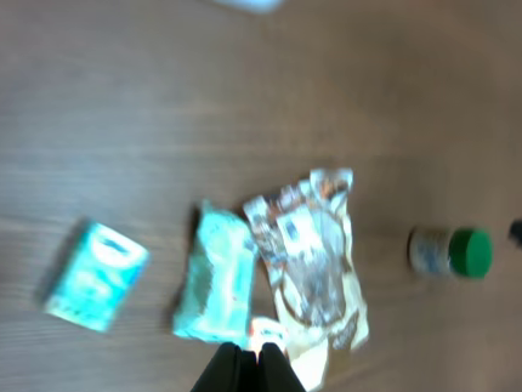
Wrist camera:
Length of the teal packet at column 103, row 268?
about 0.070 m
Which is farther from the spot the photo was taken from, the teal packet at column 103, row 268 or the green Knorr lid?
the green Knorr lid
